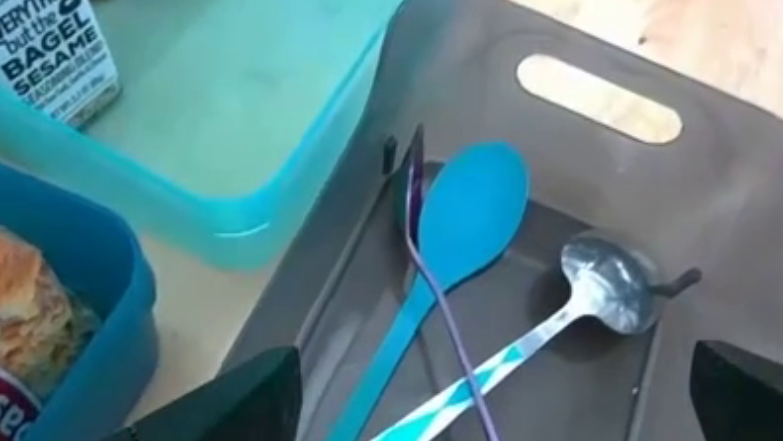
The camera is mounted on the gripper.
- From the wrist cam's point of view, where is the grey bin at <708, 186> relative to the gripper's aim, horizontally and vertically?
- right by 8.2 cm, then up by 0.3 cm
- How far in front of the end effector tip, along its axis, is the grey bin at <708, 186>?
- 11.1 cm
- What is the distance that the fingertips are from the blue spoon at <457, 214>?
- 13.5 cm
